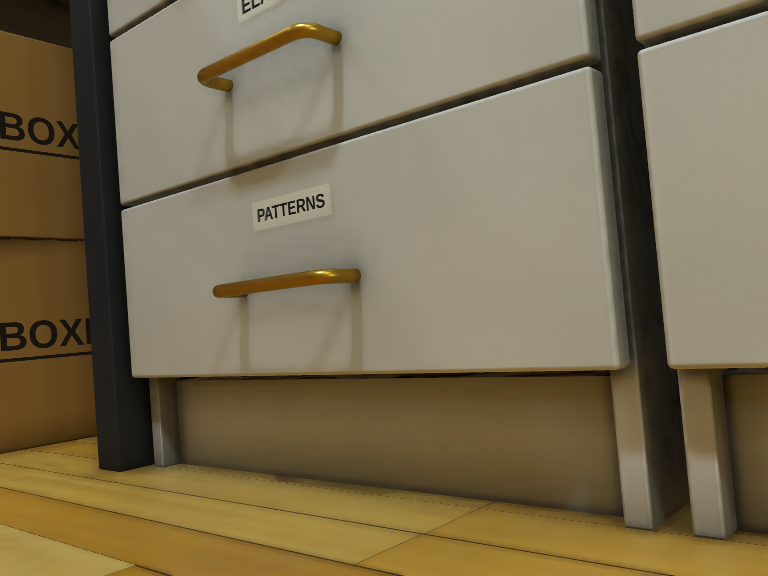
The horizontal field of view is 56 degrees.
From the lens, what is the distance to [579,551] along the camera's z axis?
0.359 m

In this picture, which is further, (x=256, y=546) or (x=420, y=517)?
(x=420, y=517)

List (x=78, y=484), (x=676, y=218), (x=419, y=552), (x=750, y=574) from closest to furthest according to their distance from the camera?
(x=750, y=574)
(x=676, y=218)
(x=419, y=552)
(x=78, y=484)

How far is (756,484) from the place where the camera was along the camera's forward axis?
0.365 m

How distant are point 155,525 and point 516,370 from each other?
0.259 metres

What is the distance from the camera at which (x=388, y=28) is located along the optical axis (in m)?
0.465

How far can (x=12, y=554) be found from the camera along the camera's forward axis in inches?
17.13

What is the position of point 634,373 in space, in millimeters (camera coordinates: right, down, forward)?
(133, 45, 384)

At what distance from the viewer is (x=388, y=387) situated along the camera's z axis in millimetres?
523

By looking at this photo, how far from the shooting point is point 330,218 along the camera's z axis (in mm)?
503

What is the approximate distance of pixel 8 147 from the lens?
89.2cm

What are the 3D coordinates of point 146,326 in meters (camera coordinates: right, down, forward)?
(-0.217, 0.035, 0.660)

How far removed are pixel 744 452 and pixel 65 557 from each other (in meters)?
0.380

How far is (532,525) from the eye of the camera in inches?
16.07

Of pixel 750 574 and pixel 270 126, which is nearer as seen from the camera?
pixel 750 574

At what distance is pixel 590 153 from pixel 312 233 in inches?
8.37

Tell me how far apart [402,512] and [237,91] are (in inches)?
13.42

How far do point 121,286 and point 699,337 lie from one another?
534mm

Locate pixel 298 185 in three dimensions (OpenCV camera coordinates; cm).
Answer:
(-6.2, -7.4, 52.4)

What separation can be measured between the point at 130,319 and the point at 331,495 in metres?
0.283

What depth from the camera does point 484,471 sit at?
47.1cm

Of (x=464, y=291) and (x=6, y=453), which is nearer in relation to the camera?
(x=464, y=291)

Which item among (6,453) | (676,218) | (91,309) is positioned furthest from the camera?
(6,453)
